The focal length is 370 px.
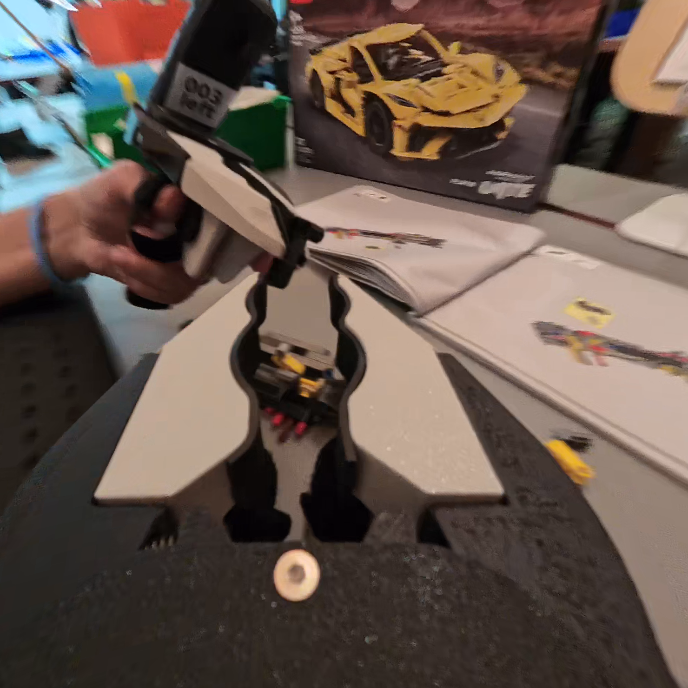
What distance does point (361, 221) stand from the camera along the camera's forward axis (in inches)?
17.62

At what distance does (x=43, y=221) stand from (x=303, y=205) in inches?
12.45

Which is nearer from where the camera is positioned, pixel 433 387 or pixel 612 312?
pixel 433 387

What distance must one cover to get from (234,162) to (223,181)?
7.3 centimetres

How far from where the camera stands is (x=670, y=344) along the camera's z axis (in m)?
0.289

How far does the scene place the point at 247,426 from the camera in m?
0.075

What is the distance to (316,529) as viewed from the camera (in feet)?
0.624

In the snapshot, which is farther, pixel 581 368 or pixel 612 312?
pixel 612 312

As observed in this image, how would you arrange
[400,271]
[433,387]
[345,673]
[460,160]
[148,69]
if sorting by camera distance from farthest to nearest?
[148,69] → [460,160] → [400,271] → [433,387] → [345,673]

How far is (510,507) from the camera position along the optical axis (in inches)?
2.64

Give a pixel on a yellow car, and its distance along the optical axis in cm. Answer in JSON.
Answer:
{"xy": [451, 54], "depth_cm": 41.5}

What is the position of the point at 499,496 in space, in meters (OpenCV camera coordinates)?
(0.026, 0.025, 0.068)

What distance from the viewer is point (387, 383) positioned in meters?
0.088

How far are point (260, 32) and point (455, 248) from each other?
246mm

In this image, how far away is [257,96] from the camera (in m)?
0.544

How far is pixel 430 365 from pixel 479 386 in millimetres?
11

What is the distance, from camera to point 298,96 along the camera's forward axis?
21.59 inches

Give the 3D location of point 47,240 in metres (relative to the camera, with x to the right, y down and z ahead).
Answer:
(-0.223, -0.078, 0.252)

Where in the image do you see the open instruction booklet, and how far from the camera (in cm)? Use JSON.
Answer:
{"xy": [413, 252], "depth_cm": 36.0}
